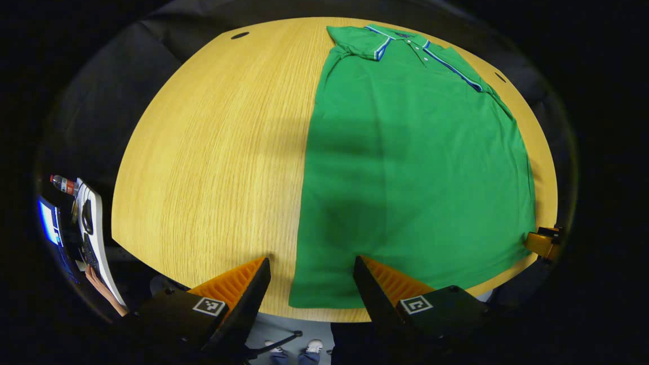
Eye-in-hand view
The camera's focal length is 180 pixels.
Tell me how far into the scene the table located at (208, 152) sits, measured from the camera.
Answer:
17.6 centimeters
How far back is the spot at (384, 60) relative to the spot at (172, 221), as seen by the camera?
Answer:
5.3 centimeters
Work out how far the spot at (404, 183) is from the camera's viewpoint.
Answer:
15.5 centimeters
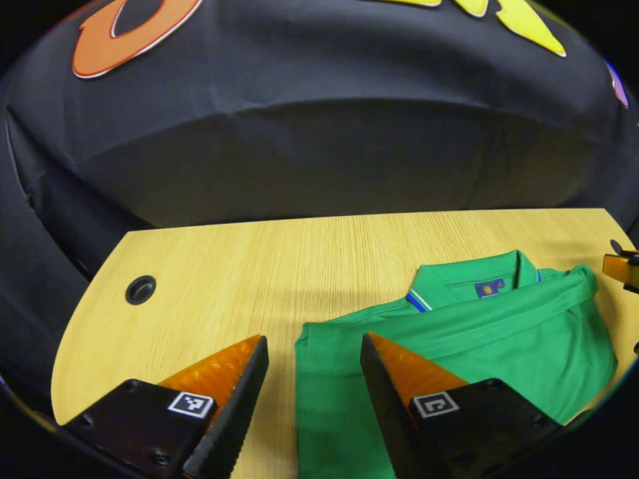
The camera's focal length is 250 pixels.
Tell me how far into the scene the tabletop located at (261, 267) sits, measured from the camera.
Answer:
28.8 centimeters
How far back is the green shirt located at (444, 345) relative to the spot at (459, 380), as seen by the camera?
Answer:
9.7 centimeters
Work out how far the spot at (508, 248) is from the camera's viewpoint.
Answer:
26.2 centimeters
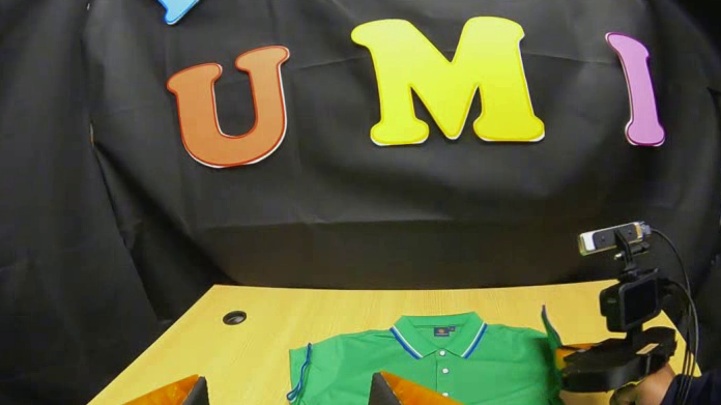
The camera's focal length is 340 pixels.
Tell me how far into the scene the spot at (142, 40) sits, measured from the camera.
Answer:
61.0 centimeters
How far back is the spot at (409, 149) relative to the spot at (510, 388), as seen by the camera?
Answer:
24.9 centimeters
Work out how far the spot at (101, 311) is from the camera's viewpoint.
Answer:
58.4 centimeters
